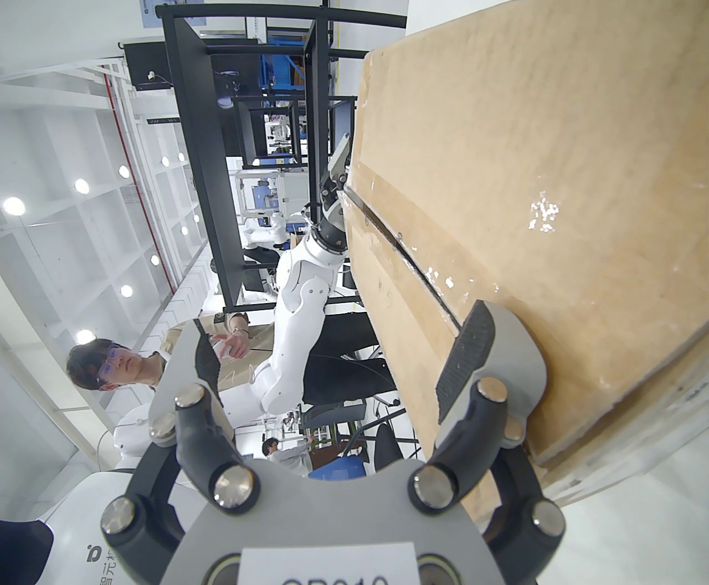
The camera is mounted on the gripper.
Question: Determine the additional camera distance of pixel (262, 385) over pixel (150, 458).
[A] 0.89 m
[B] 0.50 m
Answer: [B]

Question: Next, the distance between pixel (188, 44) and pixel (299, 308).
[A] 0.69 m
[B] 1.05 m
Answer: [A]

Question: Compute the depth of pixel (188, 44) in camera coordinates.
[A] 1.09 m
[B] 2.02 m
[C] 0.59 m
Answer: [C]

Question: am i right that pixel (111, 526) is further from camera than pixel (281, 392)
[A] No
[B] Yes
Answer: [A]

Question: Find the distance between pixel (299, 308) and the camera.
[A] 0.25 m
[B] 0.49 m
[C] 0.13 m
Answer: [B]

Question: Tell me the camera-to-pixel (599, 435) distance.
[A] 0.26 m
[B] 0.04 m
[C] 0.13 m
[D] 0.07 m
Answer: [D]

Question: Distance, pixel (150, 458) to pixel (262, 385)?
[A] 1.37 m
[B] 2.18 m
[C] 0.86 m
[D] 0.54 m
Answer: [D]

